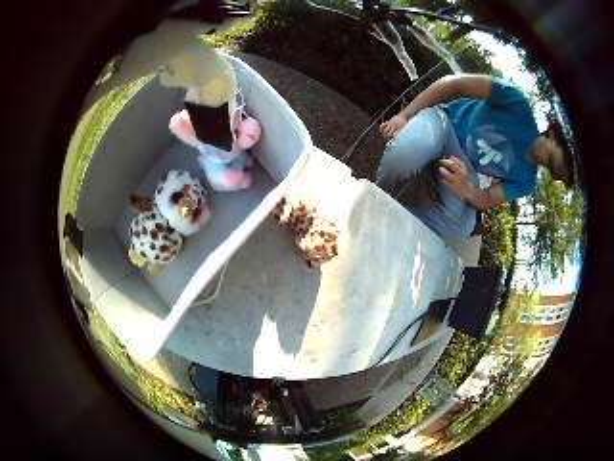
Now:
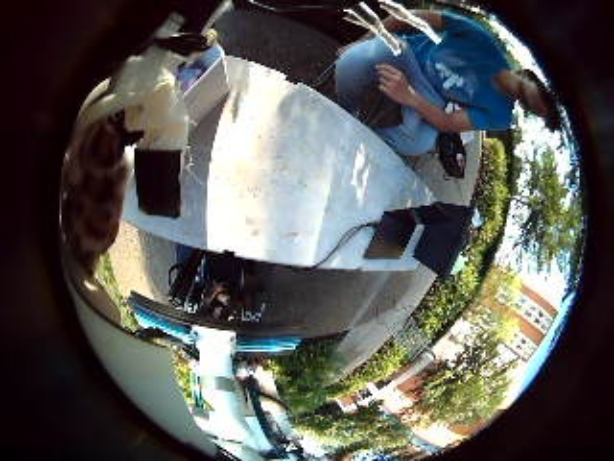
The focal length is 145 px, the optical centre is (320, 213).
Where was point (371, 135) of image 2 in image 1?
[424, 229]
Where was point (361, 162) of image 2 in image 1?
[418, 262]
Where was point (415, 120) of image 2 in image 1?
[459, 202]
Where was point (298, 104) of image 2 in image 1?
[367, 212]
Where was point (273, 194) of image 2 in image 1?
[339, 323]
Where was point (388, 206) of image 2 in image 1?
[433, 294]
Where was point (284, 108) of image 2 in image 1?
[355, 219]
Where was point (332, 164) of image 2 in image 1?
[397, 274]
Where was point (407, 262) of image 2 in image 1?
[441, 331]
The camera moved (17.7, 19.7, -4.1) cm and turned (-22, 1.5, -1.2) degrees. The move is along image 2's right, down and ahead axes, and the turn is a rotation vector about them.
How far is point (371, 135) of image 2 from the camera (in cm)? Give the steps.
Match in image 1: (424, 229)
Lens distortion: too large to triangulate
Depth by eye ≈ 51.0 cm
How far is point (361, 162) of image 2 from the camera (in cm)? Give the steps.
Match in image 1: (418, 262)
Lens distortion: too large to triangulate
Depth by eye ≈ 52.2 cm
